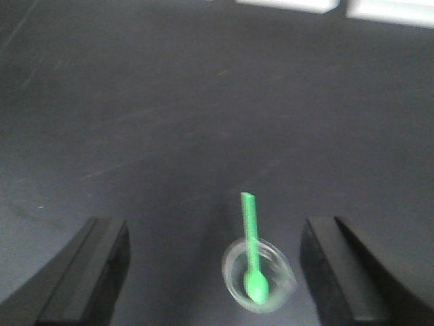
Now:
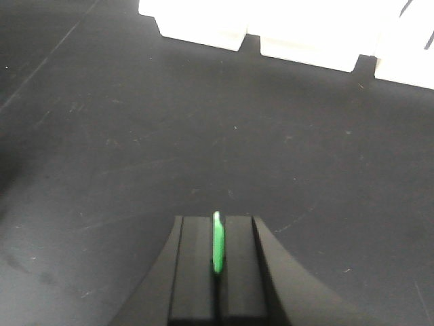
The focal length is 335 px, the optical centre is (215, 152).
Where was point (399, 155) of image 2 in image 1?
[380, 86]
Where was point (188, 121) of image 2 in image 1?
[175, 69]
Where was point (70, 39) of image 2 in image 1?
out of view
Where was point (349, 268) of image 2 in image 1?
[337, 190]
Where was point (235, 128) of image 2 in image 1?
[222, 72]
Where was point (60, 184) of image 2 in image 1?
[57, 138]
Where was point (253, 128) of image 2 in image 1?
[241, 71]
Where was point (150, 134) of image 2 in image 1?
[139, 84]
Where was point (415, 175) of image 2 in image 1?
[395, 103]
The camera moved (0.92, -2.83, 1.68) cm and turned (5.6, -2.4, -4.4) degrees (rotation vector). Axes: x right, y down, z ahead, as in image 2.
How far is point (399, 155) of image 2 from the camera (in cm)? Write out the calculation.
Match in image 1: (380, 86)
Lens distortion: small
Without the rotation = (380, 86) rotated by (-5.6, 2.4, 4.4) degrees = (399, 132)
Shift in y = 132 - 155 = -23 px
Pixels from centre = 132 - 152 = -20 px
Depth = (focal length * move down - pixels from centre * move ahead) / shift = (335 * (-2.83) - (-20) * 1.68) / (-23) = (-948.05 - (-33.6)) / (-23) = -914.45 / (-23) = 39.8 cm
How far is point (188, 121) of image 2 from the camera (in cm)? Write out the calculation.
Match in image 1: (175, 69)
Lens distortion: small
Without the rotation = (175, 69) rotated by (-5.6, 2.4, 4.4) degrees = (195, 101)
Shift in y = 101 - 121 = -20 px
Pixels from centre = 101 - 152 = -51 px
Depth = (focal length * move down - pixels from centre * move ahead) / shift = (335 * (-2.83) - (-51) * 1.68) / (-20) = (-948.05 - (-85.68)) / (-20) = -862.37 / (-20) = 43.1 cm
